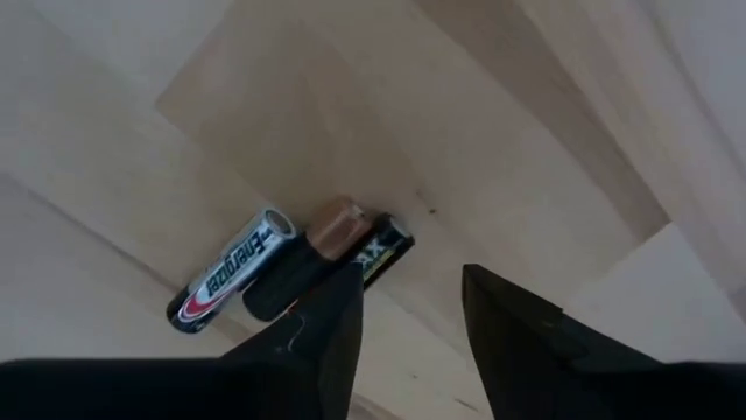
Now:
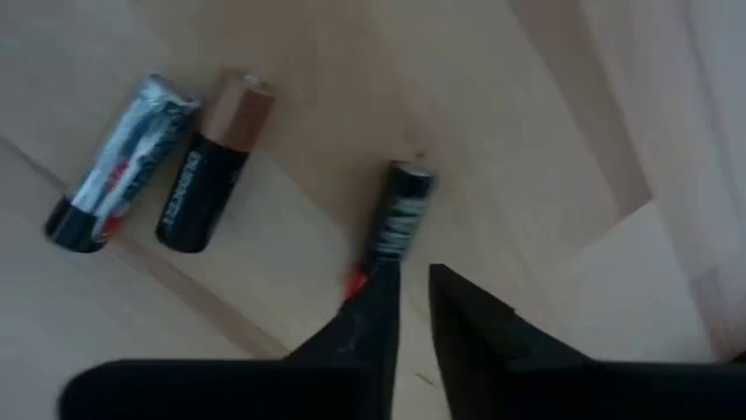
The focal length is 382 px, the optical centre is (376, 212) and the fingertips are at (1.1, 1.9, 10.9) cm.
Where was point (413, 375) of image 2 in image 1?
[452, 400]
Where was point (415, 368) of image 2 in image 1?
[456, 395]
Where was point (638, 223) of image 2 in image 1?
[660, 244]
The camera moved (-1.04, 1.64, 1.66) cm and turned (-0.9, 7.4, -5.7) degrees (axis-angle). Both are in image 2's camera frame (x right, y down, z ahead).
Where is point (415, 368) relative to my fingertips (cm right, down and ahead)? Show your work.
Match in image 1: (456, 395)
Lens distortion: small
Without the rotation = (456, 395) rotated by (0.9, -7.4, 5.7) degrees = (388, 389)
Disparity in x = 388 - 415 = -27 px
Pixels from centre = 388 - 376 = 12 px
Depth = (focal length * move right - pixels from centre * move ahead) / disparity = (382 * (-1.04) - 12 * 1.66) / (-27) = (-397.28 - 19.92) / (-27) = -417.2 / (-27) = 15.5 cm
Right of the camera = (x - centre x) * depth / focal length = (415 - 376) * 15.5 / 382 = 1.6 cm
Down from the camera = (y - centre y) * depth / focal length = (368 - 212) * 15.5 / 382 = 6.3 cm
From the fingertips = (right, down, depth) - fingertips = (1.6, 6.3, 15.5) - (1.1, 1.9, 10.9) = (0.5, 4.4, 4.6) cm
If I closed now, would that point be between the fingertips? no
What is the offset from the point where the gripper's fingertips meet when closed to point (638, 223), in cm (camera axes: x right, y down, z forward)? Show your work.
Match in image 1: (660, 244)
Lens distortion: small
Without the rotation = (660, 244) rotated by (0.9, -7.4, 5.7) degrees = (586, 259)
Disparity in x = 586 - 638 = -52 px
Pixels from centre = 586 - 376 = 210 px
Depth = (focal length * move right - pixels from centre * move ahead) / disparity = (382 * (-1.04) - 210 * 1.66) / (-52) = (-397.28 - 348.6) / (-52) = -745.88 / (-52) = 14.3 cm
Right of the camera = (x - centre x) * depth / focal length = (638 - 376) * 14.3 / 382 = 9.8 cm
Down from the camera = (y - centre y) * depth / focal length = (223 - 212) * 14.3 / 382 = 0.4 cm
From the fingertips = (right, down, depth) - fingertips = (9.8, 0.4, 14.3) - (1.1, 1.9, 10.9) = (8.7, -1.5, 3.4) cm
If I closed now, would that point be between the fingertips? no
